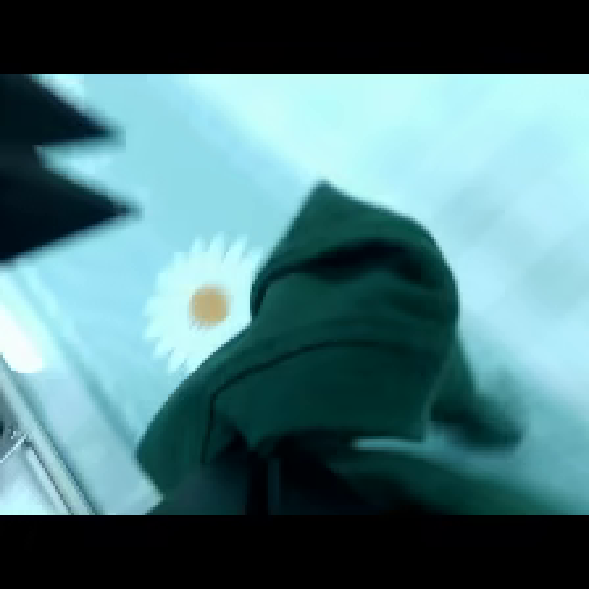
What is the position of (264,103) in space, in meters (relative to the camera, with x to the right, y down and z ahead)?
(0.007, -0.195, 0.526)

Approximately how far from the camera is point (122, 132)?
583 mm

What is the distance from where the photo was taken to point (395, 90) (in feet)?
1.571

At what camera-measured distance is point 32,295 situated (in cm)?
58.5

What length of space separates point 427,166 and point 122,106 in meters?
0.313

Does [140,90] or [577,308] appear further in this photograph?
[140,90]

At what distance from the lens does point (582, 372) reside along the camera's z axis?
374 mm

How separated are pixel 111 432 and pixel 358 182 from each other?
289 mm

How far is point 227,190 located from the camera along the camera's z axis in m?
0.518

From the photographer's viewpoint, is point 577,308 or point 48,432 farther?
point 48,432

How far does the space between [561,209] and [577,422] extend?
139 millimetres

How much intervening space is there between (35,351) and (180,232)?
18.1cm

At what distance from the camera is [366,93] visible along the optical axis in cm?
48.9

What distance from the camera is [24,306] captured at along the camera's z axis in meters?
0.587

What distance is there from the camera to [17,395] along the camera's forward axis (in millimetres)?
563

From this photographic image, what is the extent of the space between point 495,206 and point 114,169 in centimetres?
34.8

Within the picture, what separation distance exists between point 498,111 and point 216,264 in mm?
241

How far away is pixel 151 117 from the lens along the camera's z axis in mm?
575

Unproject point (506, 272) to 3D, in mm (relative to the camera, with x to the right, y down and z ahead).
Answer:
(168, -37, 405)

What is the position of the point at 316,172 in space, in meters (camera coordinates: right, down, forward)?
(0.049, -0.125, 0.487)

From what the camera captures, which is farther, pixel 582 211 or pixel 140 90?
pixel 140 90
